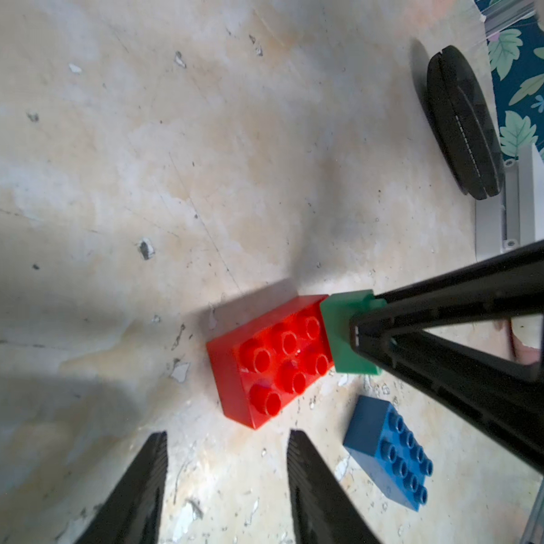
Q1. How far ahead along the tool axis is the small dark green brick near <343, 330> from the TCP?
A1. 4 centimetres

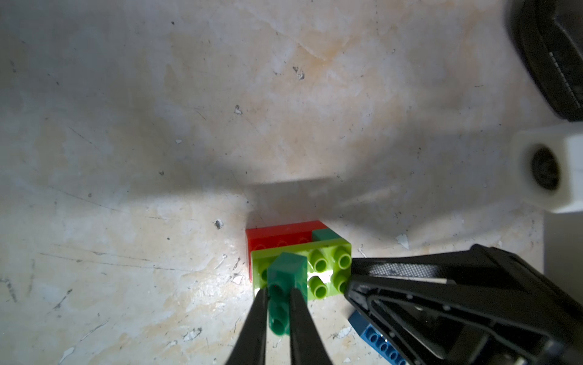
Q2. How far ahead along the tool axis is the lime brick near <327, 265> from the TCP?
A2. 3 centimetres

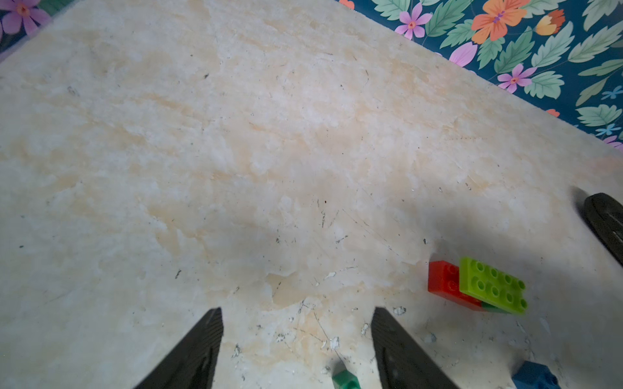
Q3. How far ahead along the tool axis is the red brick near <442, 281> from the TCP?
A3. 10 centimetres

